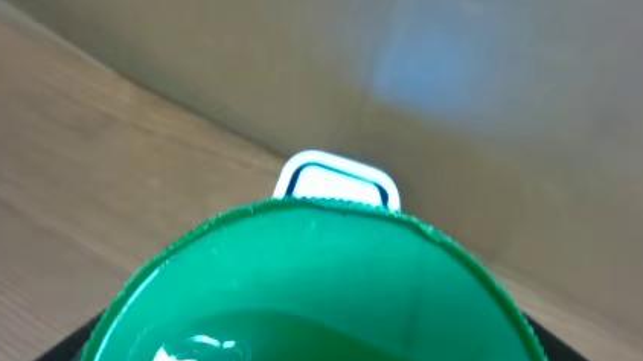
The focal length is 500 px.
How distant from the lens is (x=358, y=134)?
414 millimetres

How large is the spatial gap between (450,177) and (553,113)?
0.107 m

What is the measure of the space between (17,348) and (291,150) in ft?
0.877

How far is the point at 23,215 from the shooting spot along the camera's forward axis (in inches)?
16.09

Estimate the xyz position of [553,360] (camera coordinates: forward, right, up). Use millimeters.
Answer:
(71, 33, -25)

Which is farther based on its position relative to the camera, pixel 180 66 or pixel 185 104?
pixel 185 104

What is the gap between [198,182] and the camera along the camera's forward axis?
446mm

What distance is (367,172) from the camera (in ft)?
1.179

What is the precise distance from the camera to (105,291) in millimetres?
381

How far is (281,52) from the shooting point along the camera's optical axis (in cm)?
38.8

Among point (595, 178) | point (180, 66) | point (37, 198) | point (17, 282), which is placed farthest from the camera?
point (180, 66)

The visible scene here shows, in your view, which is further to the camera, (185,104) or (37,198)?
(185,104)

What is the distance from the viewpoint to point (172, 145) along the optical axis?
1.526 ft

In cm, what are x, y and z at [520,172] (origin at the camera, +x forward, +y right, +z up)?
(35.5, 14.3, 0.6)

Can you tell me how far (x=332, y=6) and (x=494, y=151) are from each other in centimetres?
15.3

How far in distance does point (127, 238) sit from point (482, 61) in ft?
1.001

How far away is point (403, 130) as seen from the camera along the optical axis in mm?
383

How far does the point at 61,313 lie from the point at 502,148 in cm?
34.1

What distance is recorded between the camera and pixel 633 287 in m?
0.382

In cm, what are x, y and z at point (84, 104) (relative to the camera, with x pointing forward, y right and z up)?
(48.3, -23.4, 7.6)

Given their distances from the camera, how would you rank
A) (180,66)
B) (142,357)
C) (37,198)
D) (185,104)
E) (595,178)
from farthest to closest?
1. (185,104)
2. (180,66)
3. (37,198)
4. (595,178)
5. (142,357)

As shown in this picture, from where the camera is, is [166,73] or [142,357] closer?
[142,357]

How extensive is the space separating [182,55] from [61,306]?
23.7cm
